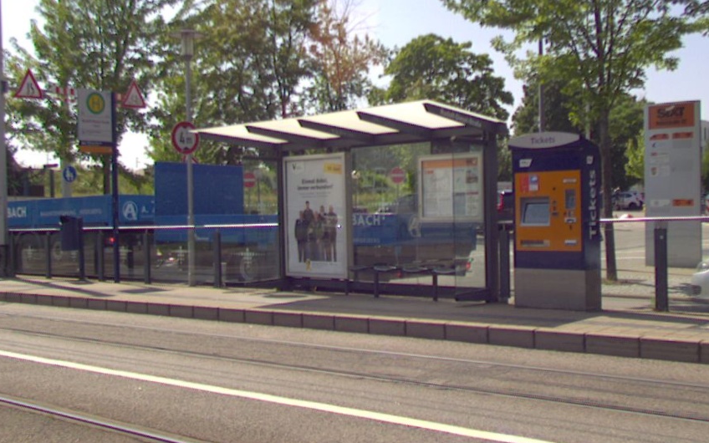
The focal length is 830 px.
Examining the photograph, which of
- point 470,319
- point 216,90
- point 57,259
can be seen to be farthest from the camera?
point 216,90

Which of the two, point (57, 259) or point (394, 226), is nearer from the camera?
point (394, 226)

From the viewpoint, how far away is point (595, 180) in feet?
31.6

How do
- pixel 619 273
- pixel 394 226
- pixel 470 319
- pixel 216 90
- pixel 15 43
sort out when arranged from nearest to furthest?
pixel 470 319, pixel 619 273, pixel 394 226, pixel 15 43, pixel 216 90

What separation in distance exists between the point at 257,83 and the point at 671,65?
32.9 m

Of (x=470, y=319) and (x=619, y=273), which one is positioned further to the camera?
(x=619, y=273)

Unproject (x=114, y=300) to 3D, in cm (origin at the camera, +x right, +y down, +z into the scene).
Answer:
(-353, 113, 1219)

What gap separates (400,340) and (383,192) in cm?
402

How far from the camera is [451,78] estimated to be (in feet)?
197

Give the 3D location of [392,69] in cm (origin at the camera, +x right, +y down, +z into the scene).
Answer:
(254, -988, 5589)

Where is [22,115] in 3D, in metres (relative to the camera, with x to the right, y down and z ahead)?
(-10.06, -3.13, 24.98)

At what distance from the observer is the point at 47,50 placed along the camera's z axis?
24091 millimetres

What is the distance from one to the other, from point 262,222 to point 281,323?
5.55 meters

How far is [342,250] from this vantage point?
40.8 ft

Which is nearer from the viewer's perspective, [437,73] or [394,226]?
[394,226]

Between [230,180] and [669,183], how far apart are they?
9654 millimetres

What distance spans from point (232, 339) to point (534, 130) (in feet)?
13.6

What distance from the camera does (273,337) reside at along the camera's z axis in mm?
8882

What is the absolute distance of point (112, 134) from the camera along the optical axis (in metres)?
15.8

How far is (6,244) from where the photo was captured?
18641mm

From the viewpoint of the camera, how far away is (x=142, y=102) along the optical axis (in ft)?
72.1

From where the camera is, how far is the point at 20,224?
2034 cm

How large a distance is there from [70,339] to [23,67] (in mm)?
15958
